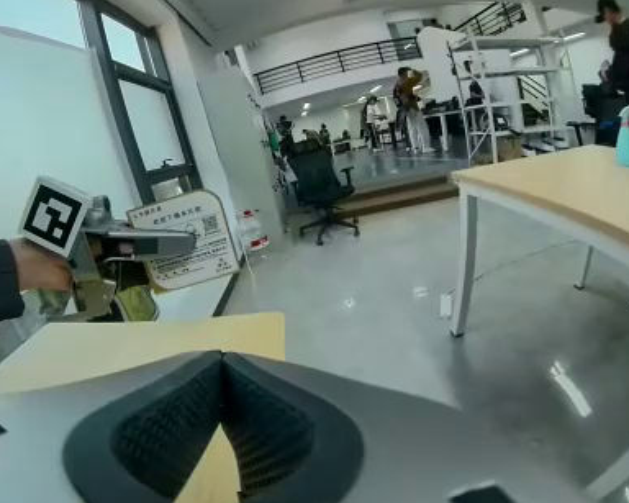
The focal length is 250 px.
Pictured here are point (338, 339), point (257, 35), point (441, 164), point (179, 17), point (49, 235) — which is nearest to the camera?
point (49, 235)

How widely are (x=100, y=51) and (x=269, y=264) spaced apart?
2.114 meters

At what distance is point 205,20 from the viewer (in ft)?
6.661

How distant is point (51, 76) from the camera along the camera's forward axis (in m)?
0.580

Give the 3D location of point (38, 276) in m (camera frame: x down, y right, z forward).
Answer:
(0.032, -0.263, 0.142)

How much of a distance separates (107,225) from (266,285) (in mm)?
1729

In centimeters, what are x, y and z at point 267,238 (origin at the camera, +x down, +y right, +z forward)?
(-12.4, -44.0, 234.9)

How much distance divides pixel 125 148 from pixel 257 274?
1.419 meters

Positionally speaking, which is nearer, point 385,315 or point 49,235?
point 49,235

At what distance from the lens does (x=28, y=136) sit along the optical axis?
512 millimetres

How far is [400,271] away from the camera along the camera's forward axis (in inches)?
71.57

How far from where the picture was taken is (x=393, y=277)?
175.7 cm

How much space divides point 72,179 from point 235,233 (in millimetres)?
1502

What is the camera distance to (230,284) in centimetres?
183.1

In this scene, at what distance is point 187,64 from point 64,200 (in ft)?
7.968

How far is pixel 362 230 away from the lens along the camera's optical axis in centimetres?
256.1

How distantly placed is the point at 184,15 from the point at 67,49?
160.5 cm

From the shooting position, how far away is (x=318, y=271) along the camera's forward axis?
1981mm

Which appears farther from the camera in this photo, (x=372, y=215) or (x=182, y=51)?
(x=372, y=215)

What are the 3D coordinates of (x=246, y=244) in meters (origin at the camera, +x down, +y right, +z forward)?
(-0.056, -0.605, 2.172)

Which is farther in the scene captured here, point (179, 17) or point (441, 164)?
point (441, 164)

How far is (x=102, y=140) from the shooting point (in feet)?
3.212

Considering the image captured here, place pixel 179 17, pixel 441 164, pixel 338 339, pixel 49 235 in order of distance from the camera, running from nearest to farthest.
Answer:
pixel 49 235
pixel 338 339
pixel 179 17
pixel 441 164
